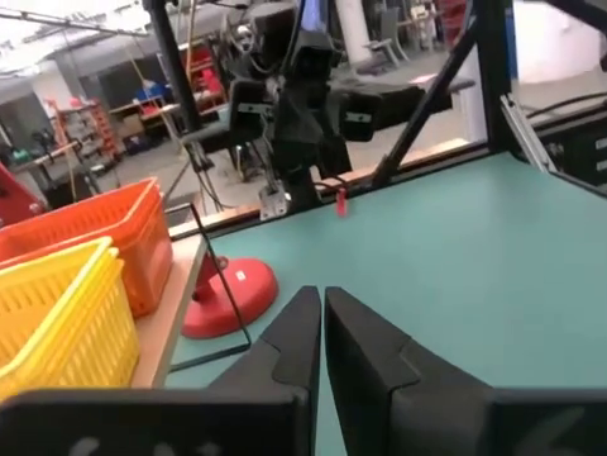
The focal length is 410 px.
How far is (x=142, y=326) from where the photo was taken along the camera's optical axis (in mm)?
267

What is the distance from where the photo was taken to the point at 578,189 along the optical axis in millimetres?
557

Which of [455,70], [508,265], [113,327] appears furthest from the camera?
[455,70]

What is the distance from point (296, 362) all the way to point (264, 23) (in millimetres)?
520

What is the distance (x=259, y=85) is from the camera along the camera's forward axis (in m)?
0.477

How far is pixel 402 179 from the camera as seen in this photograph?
29.18 inches

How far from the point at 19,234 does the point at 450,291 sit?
41.9 centimetres

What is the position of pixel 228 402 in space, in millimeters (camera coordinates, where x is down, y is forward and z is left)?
(15, 34, 6)

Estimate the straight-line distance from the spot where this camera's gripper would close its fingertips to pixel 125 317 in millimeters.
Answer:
161

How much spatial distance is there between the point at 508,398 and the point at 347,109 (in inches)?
20.49

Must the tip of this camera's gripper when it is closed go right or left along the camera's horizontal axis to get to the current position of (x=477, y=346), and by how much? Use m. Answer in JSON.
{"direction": "right", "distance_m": 0.148}

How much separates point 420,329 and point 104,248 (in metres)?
0.305

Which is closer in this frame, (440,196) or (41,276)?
(41,276)

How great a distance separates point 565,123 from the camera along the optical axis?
0.702 metres

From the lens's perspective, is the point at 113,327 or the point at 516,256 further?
the point at 516,256

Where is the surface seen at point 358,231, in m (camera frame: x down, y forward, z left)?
(0.005, 0.628, -0.083)

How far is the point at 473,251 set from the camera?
500 millimetres

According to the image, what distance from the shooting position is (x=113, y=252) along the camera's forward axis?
0.720 feet

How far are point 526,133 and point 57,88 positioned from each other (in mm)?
4166

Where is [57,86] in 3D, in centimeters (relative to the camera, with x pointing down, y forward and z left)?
(-130.3, 366.6, 227.4)

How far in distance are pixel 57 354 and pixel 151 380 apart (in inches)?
2.87

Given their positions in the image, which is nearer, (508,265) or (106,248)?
(106,248)

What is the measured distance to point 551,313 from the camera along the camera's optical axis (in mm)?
377

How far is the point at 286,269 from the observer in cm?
58.8

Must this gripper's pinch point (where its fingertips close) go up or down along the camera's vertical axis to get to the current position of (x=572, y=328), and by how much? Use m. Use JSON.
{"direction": "down", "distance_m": 0.065}

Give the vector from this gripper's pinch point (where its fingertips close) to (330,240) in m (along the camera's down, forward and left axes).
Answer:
(-0.002, 0.519, -0.036)

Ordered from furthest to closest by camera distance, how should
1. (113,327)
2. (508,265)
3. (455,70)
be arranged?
1. (455,70)
2. (508,265)
3. (113,327)
